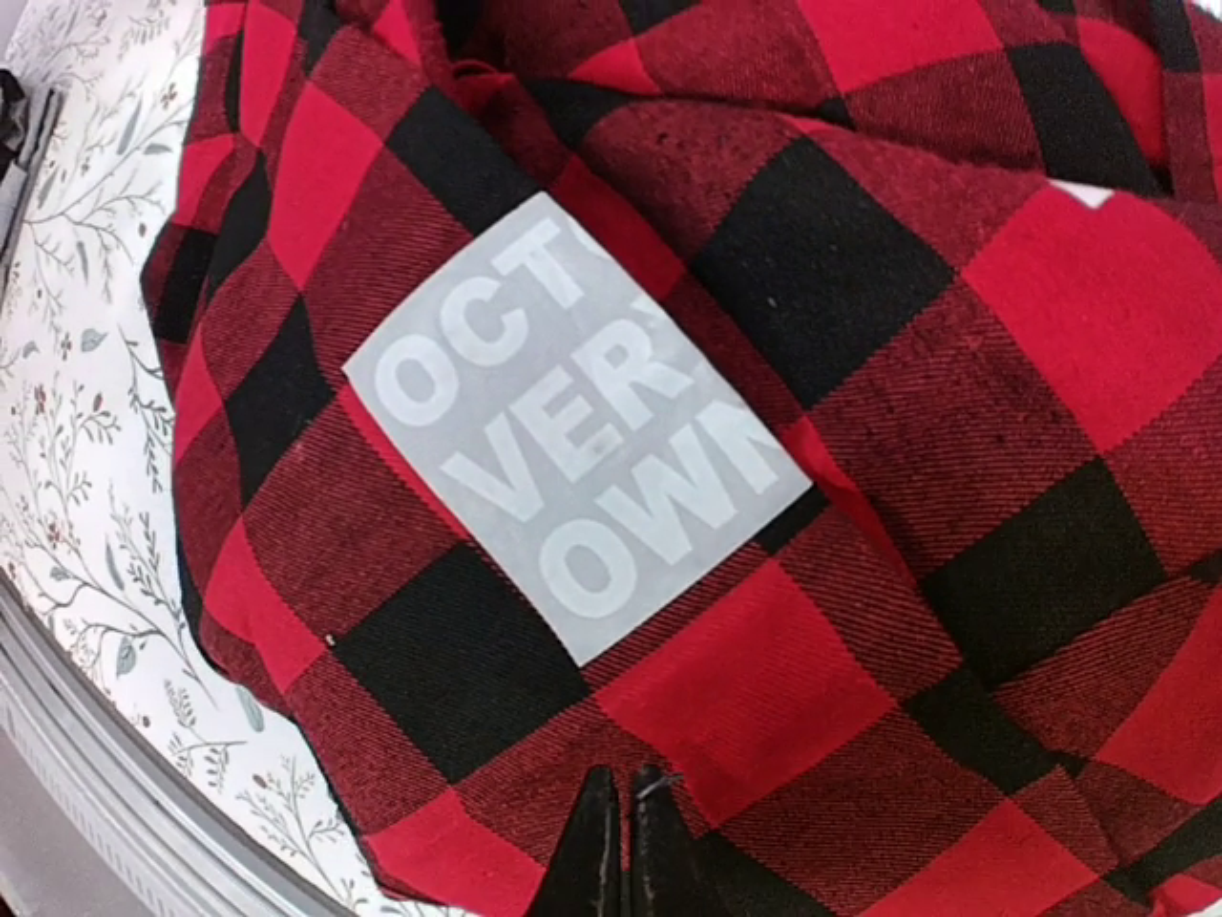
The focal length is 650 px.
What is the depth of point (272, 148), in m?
0.152
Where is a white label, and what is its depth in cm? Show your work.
Pixel: (531, 383)
Endpoints: (440, 271), (698, 576)
Apparent size = √((698 − 440)² + (576 − 271)²) = 399 px
Physical size ≈ 6.9 cm
Depth = focal length × physical size / apparent size = 650 × 6.9 / 399 = 11.2 cm
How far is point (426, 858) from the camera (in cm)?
11.4
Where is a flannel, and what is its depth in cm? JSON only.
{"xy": [927, 220], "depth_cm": 8.9}
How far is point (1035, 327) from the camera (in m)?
0.083
